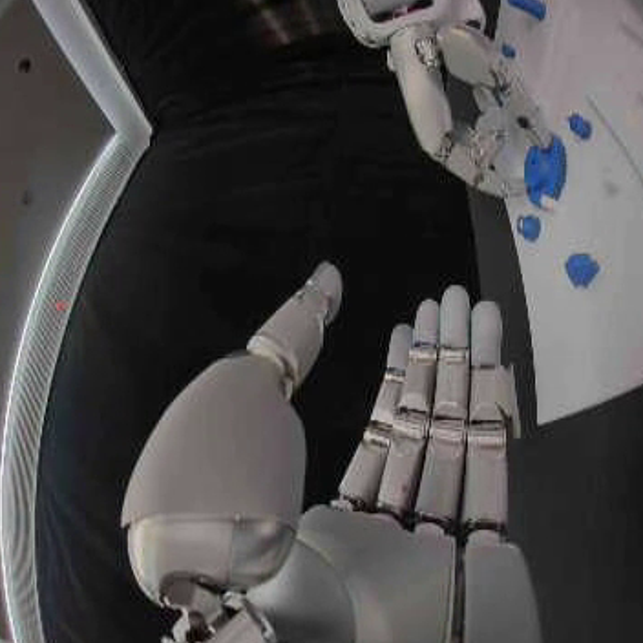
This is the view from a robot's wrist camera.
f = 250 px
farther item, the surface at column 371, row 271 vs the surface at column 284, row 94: the surface at column 284, row 94
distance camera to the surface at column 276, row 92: 4.2 ft
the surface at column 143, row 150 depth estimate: 4.2 ft
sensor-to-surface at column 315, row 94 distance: 4.1 ft
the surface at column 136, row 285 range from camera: 2.9 ft
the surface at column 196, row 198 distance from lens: 3.4 ft
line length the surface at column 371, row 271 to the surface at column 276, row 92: 3.9 ft
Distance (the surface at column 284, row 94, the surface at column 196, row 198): 2.5 ft
